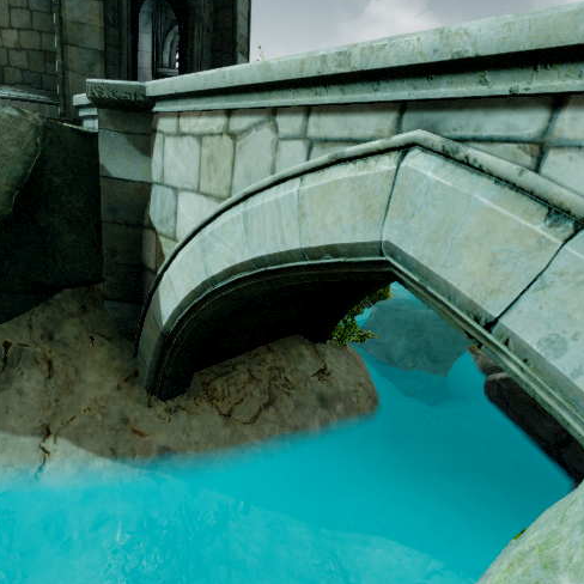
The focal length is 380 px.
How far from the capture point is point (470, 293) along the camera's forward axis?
2208 mm

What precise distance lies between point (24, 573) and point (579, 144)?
21.5ft

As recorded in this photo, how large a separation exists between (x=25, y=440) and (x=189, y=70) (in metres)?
8.41

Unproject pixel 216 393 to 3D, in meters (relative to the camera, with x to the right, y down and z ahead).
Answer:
(-1.35, 1.79, 6.53)

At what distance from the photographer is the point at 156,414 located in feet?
19.3

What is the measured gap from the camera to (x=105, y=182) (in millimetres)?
5439

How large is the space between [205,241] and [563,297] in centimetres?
323

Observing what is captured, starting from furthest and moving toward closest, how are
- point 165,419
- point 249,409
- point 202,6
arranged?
point 202,6
point 249,409
point 165,419

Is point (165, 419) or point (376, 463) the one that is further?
point (376, 463)

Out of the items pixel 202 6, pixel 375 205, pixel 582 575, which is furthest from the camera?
pixel 202 6

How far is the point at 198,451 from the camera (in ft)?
18.9

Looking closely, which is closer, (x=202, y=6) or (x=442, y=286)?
(x=442, y=286)

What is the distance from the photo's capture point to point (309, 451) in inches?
257

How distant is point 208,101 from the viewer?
400cm

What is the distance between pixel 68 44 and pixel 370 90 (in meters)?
7.05

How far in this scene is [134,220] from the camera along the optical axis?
18.3ft

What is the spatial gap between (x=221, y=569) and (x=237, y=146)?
5.22 metres

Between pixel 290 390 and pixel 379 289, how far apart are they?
254 centimetres

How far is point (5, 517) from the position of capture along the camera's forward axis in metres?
4.52

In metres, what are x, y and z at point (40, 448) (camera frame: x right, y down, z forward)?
(-3.67, 2.27, 5.14)

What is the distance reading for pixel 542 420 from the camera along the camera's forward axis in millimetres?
7500

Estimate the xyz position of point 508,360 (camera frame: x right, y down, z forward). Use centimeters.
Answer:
(120, 39, 223)

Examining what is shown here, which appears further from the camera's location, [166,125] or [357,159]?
[166,125]
